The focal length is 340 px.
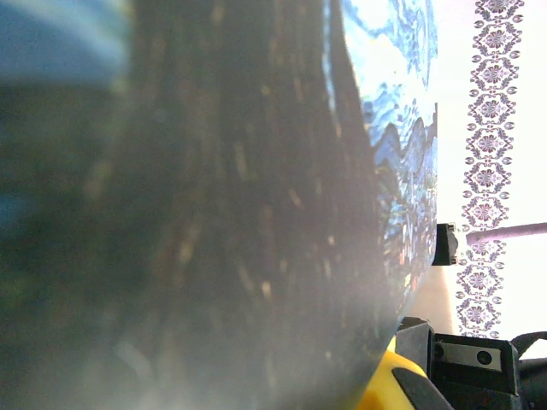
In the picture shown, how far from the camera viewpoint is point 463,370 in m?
0.155

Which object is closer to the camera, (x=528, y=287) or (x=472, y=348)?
(x=472, y=348)

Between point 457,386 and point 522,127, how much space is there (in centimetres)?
56.8

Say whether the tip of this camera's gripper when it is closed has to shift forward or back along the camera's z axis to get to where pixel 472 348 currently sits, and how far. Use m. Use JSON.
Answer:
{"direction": "forward", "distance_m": 0.062}

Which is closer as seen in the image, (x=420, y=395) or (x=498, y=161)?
(x=420, y=395)

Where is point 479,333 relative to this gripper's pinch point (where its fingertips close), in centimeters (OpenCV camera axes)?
(36.7, 18.4, 48.2)

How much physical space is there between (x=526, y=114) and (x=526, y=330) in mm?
360

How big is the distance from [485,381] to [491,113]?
1.860 feet

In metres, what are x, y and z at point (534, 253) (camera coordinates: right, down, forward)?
(0.438, 0.075, 0.546)

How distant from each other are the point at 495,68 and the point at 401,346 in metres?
0.633

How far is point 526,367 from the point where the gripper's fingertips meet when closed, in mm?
179

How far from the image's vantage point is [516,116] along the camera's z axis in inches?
21.99

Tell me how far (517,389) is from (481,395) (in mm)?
15

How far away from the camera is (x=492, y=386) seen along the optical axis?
14.7 cm

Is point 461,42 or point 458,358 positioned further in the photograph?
point 461,42

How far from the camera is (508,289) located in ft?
1.836

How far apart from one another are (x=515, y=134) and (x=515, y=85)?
0.270 feet

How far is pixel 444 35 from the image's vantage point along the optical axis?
605 mm

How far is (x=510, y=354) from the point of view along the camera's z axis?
14.7 cm

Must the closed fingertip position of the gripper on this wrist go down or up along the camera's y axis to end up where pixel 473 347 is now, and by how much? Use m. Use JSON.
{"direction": "down", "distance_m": 0.031}

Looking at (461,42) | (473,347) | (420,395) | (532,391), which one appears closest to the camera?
(420,395)

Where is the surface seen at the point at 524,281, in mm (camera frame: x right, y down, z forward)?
(425, 122, 551)

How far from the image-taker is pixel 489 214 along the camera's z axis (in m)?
0.572

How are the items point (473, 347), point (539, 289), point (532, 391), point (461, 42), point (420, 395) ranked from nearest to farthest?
point (420, 395) < point (473, 347) < point (532, 391) < point (539, 289) < point (461, 42)

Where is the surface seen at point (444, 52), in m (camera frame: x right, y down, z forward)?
(0.322, -0.282, 0.604)

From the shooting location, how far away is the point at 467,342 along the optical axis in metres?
0.159

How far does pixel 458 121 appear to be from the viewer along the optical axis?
594 mm
